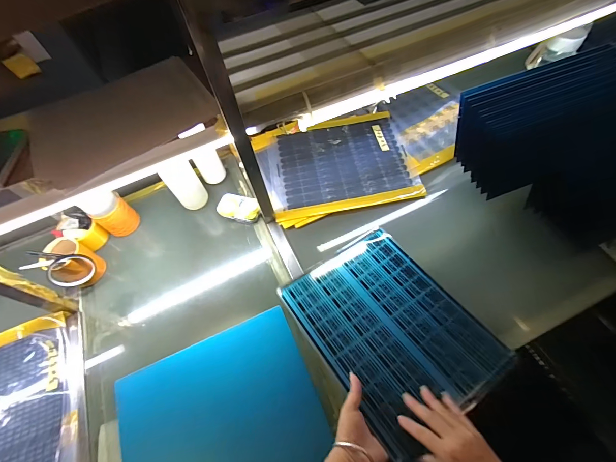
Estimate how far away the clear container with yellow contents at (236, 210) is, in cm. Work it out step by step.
Edge pixels: (218, 203), (261, 212)
Actual size ≈ 11.6 cm
Apparent size = √((261 - 218)² + (212 - 203)²) = 44 px
Focal length ≈ 300 px
Distance = focal length · actual size / apparent size = 300 · 11.6 / 44 = 79.1 cm
